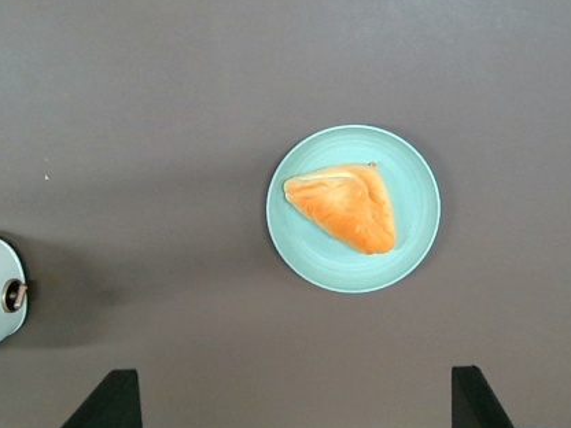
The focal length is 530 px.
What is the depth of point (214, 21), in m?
0.590
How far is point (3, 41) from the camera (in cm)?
59.6
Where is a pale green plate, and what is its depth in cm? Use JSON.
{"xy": [330, 264], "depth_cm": 63.1}
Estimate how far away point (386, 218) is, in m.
0.606
